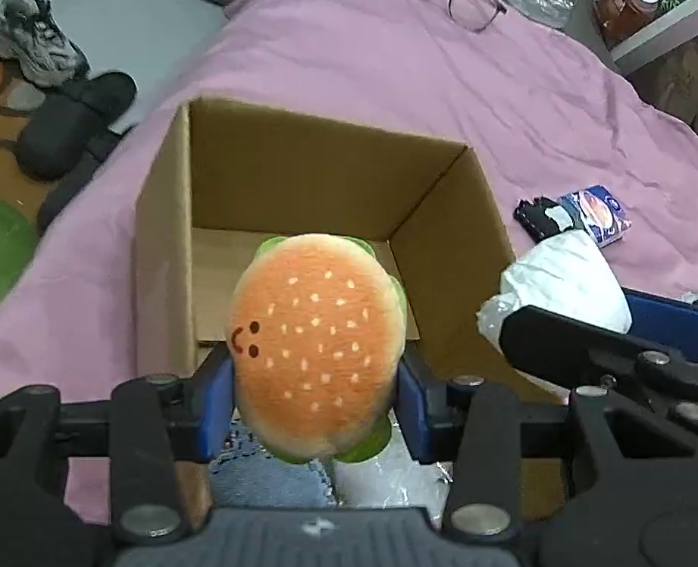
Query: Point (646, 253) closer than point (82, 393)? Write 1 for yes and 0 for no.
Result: 0
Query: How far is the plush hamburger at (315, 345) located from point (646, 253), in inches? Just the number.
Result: 17.8
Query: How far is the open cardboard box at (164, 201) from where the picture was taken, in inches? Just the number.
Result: 8.9
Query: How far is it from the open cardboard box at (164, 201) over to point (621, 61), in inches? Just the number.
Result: 35.5
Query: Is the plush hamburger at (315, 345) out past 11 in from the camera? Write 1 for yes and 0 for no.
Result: 0
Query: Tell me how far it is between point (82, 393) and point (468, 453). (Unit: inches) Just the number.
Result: 8.3
